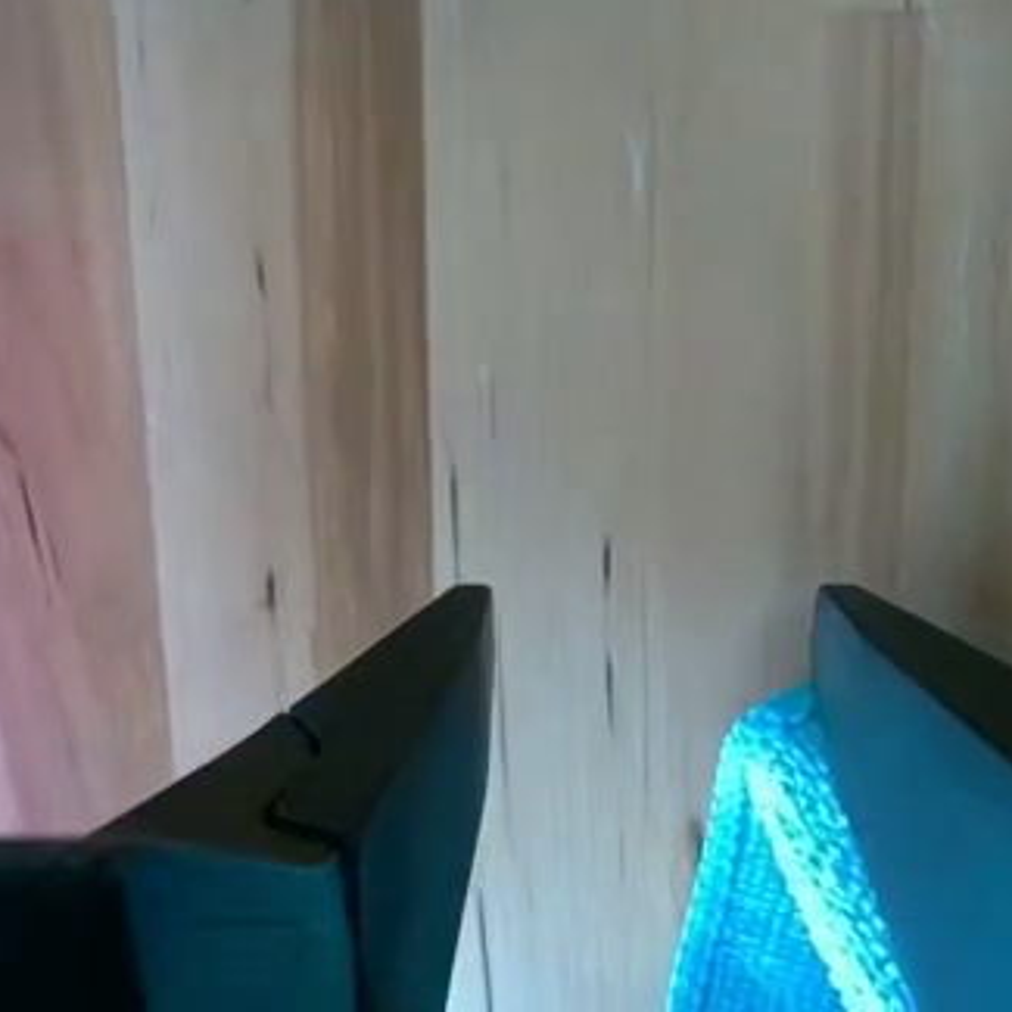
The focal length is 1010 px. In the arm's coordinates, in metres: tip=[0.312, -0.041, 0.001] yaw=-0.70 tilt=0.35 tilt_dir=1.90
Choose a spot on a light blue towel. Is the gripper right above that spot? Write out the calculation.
Light blue towel: at (780, 935)
Where the gripper would land: (697, 597)
Gap right in the picture ~ 0.012 m
Gap up in the picture ~ -0.039 m
Picture right, in the arm's axes = (cos(yaw), sin(yaw)) = (cos(-0.70), sin(-0.70)) = (0.765, -0.644)
Picture up, in the arm's axes = (-sin(yaw), cos(yaw)) = (0.644, 0.765)
Move = gap right * picture right + gap up * picture up = 0.012 * (0.765, -0.644) + (-0.039) * (0.644, 0.765) = (-0.016, -0.038) m
New position = tip + move = (0.312, -0.041) + (-0.016, -0.038) = (0.296, -0.079) m
Length of the move = sqrt((-0.016)**2 + (-0.038)**2) = 0.041 m
Lined up (within 0.02 m)? 0.041 >= 0.02, so no
